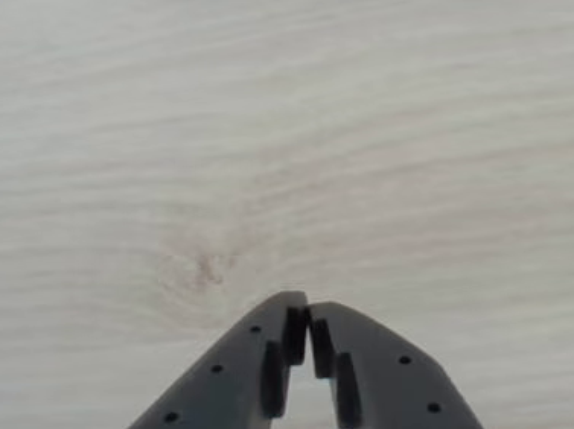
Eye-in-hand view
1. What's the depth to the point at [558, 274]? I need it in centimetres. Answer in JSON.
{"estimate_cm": 22.0}
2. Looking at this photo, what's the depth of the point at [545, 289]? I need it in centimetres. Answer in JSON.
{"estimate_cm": 22.0}
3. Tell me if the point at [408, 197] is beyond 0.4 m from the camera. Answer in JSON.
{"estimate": false}
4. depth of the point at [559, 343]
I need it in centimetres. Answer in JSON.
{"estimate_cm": 21.7}
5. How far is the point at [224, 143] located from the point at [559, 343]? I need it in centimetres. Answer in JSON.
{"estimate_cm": 10.9}
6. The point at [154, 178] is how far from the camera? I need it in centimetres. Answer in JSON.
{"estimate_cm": 24.1}
